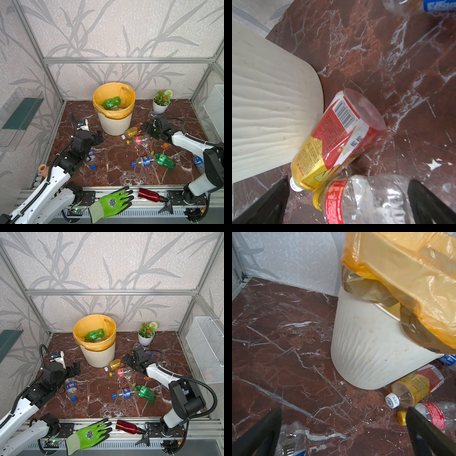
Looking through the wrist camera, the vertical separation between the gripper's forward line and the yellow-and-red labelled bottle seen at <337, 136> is 5 mm up.
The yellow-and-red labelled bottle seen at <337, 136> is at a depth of 137 mm.
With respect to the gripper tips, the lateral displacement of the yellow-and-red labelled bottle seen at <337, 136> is 9 mm left.
